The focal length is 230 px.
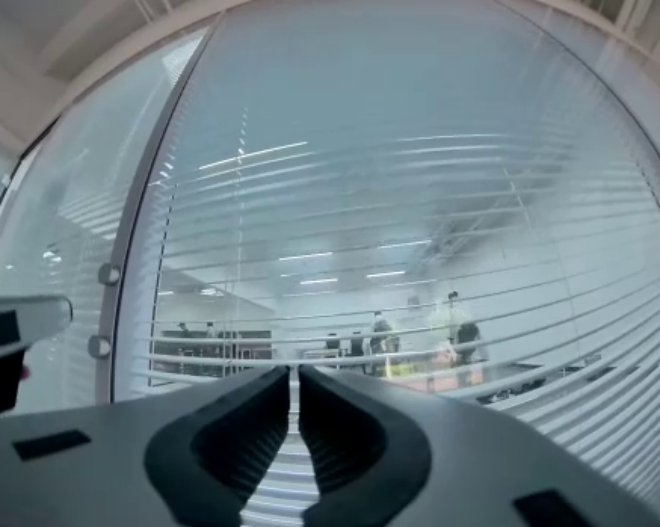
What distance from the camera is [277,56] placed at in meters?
0.392

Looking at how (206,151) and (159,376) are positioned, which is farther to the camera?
(206,151)

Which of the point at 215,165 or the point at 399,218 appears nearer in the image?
the point at 399,218

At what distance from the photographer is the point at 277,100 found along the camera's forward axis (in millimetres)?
336

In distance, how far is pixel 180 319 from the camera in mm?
237

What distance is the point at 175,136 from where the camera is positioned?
0.330 meters

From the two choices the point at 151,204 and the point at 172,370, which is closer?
the point at 172,370

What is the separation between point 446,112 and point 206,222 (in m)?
0.388

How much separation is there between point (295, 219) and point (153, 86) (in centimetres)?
71.7

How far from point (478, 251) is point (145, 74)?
3.633ft

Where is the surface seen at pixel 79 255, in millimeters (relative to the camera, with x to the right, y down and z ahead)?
(-484, -12, 285)

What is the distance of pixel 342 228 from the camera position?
259 millimetres

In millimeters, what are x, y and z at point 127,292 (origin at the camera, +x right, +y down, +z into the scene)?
(-267, 41, 231)

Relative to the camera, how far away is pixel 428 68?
0.335m

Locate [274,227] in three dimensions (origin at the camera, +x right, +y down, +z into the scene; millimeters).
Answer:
(-67, -44, 267)

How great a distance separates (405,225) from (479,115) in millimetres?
239

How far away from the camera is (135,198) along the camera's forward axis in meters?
0.262

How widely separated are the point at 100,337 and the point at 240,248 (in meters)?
0.218

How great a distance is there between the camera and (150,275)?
0.843 ft

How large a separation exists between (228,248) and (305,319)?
130 millimetres

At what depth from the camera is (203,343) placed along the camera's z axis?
22.7 cm
